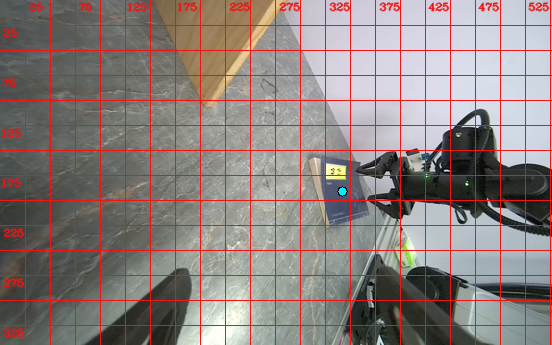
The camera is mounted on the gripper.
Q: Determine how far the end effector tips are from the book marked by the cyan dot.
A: about 371 mm
